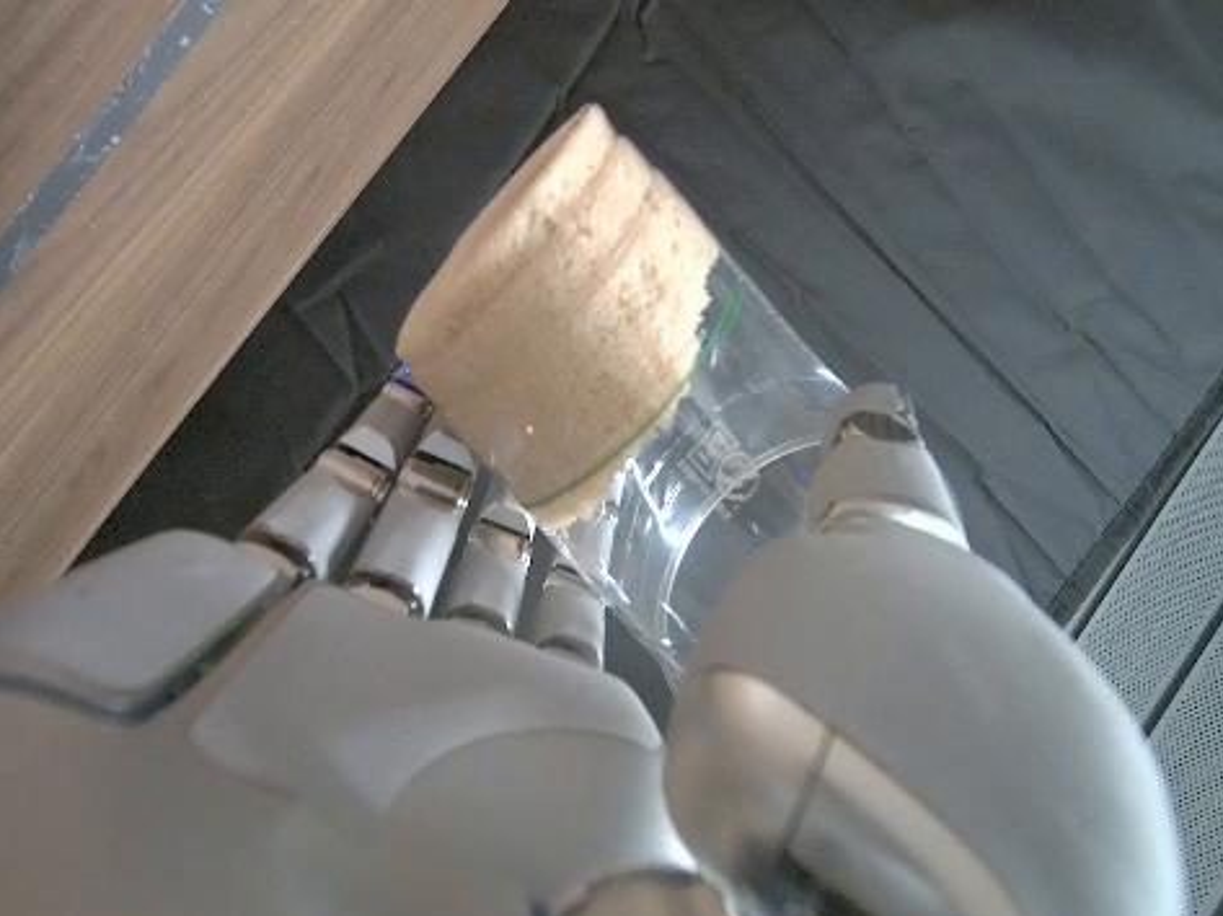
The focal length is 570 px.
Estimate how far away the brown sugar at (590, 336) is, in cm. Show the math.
Physical size ~ 4.5 cm
Edges: (474, 220), (668, 414)
Size in pixels = sqrt((668 - 474)**2 + (414 - 220)**2) = 274 px
Depth = focal length * physical size / size in pixels = 570 * 4.5 / 274 = 9.4 cm
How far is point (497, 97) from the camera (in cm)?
51.1
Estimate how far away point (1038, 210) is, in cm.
62.1
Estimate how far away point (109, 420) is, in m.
0.370
